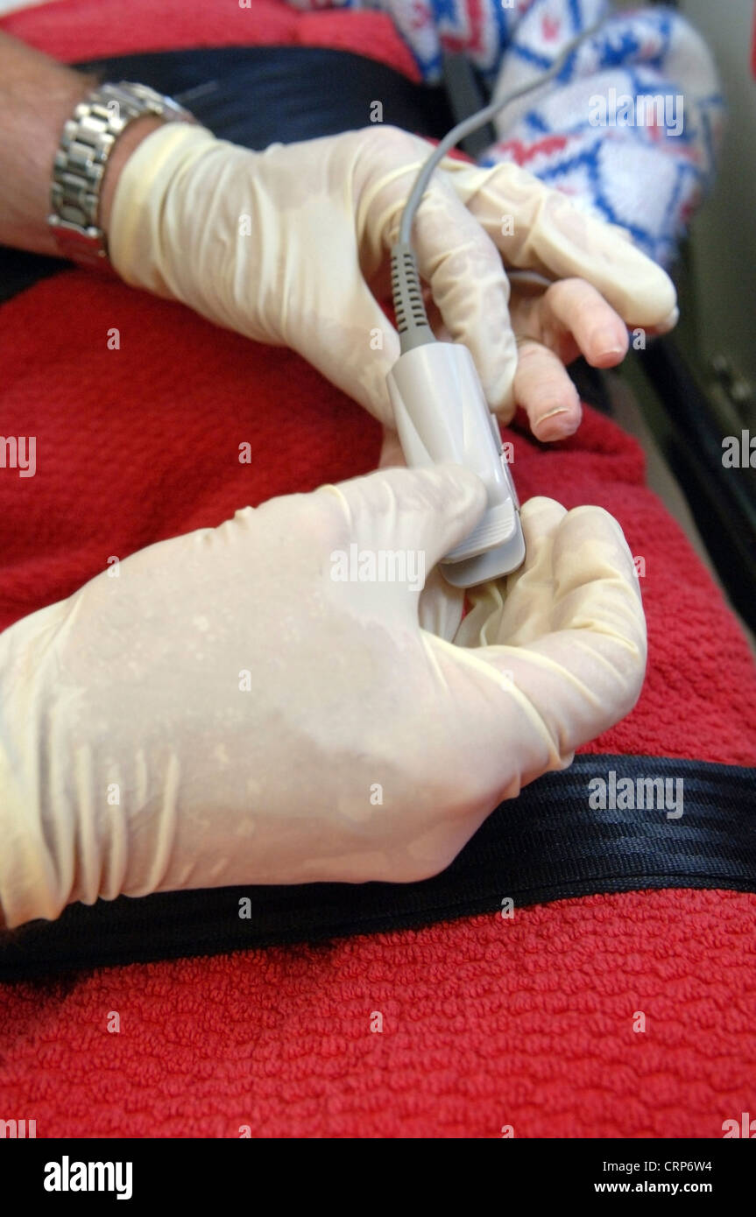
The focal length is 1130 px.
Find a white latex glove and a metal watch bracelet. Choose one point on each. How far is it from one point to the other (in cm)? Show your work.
White latex glove: at (342, 241), depth ~ 37.6 cm
Metal watch bracelet: at (91, 163), depth ~ 40.6 cm
Gap across the image ~ 9.9 cm
Depth gap = 40.6 - 37.6 = 3.0 cm
Straight-line distance = sqrt(gap across the image**2 + depth gap**2) = sqrt(9.9**2 + 3.0**2) = 10.3 cm
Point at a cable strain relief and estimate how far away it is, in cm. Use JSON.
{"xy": [408, 298], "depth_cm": 33.5}
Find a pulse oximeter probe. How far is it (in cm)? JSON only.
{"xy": [455, 387], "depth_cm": 31.7}
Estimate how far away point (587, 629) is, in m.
0.30
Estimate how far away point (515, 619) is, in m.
0.33
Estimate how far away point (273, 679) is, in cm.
28.3
